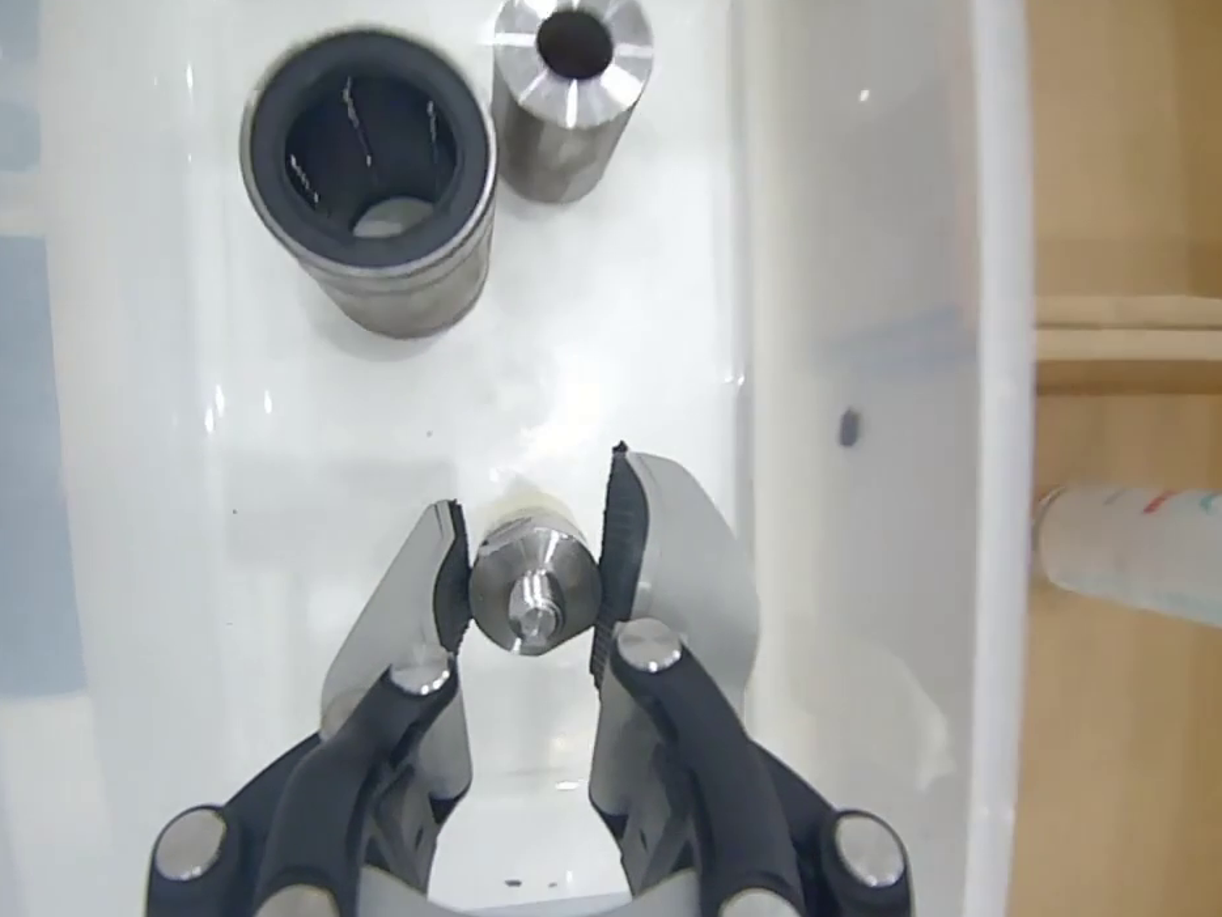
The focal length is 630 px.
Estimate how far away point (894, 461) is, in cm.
14.2
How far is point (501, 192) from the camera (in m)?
0.19
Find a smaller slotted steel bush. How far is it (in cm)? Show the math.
Position in the image: (568, 98)
Edge pixels: (492, 83), (648, 83)
Size in pixels = 648 - 492 = 156 px
Actual size ≈ 3.7 cm
Distance from the camera = focal length · actual size / size in pixels = 630 · 3.7 / 156 = 14.9 cm
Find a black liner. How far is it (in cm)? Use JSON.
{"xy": [373, 208], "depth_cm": 18.9}
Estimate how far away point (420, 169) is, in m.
0.17
